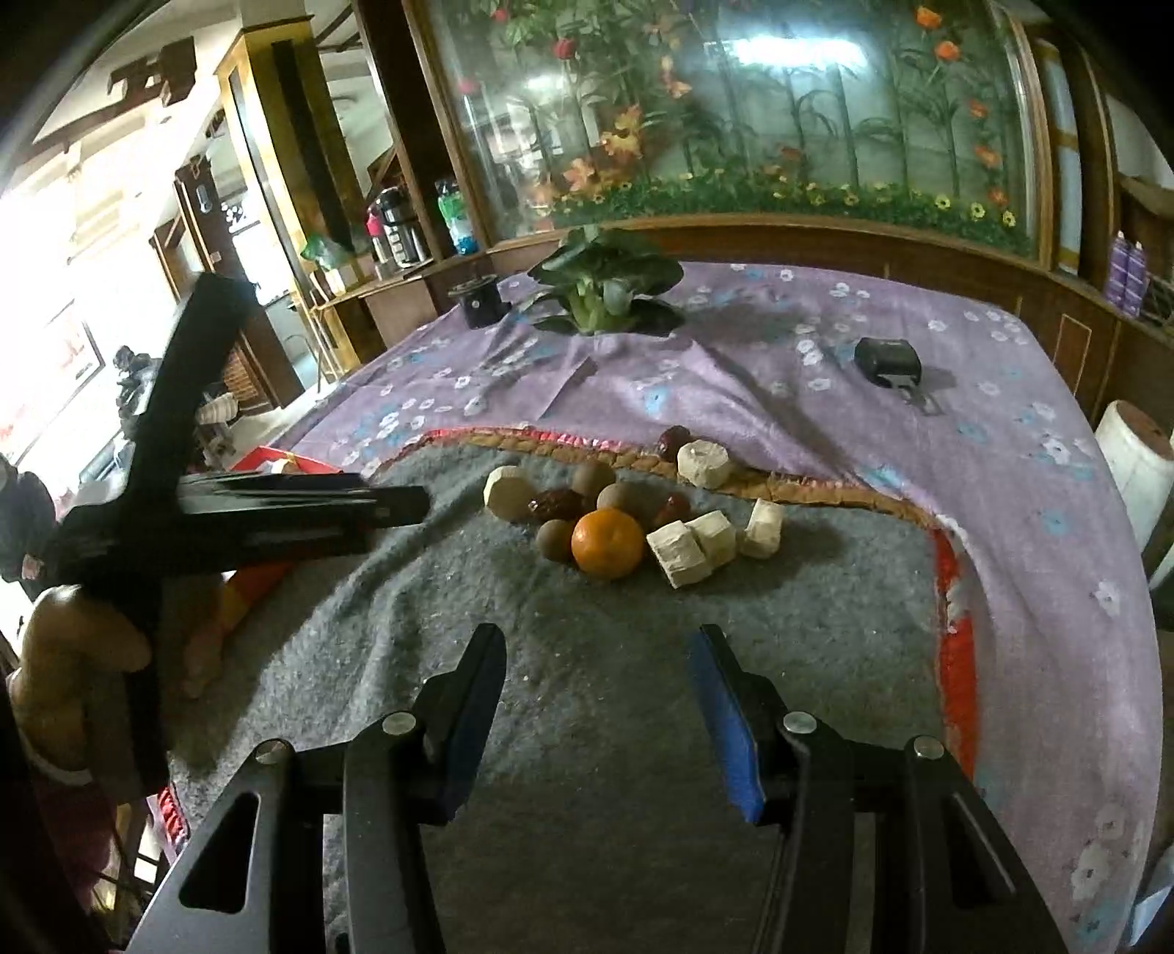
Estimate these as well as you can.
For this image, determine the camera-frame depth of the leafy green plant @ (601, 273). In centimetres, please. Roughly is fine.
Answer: The depth is 39 cm.
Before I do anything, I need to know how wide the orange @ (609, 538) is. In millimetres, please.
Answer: 34 mm, roughly.
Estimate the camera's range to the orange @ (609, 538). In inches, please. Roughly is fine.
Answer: Approximately 8 in.
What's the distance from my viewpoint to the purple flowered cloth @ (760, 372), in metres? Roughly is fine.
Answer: 0.33 m, roughly.
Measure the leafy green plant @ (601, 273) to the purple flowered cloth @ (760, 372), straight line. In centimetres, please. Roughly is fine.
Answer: Approximately 18 cm.
